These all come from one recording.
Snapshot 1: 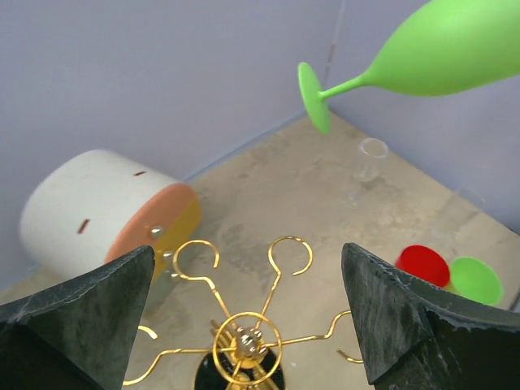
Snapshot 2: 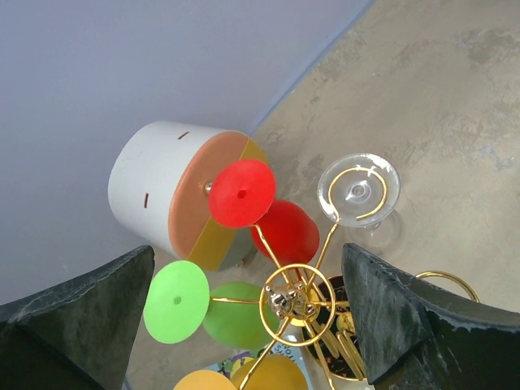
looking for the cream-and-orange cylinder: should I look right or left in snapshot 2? left
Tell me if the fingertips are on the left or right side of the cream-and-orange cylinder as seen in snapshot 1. right
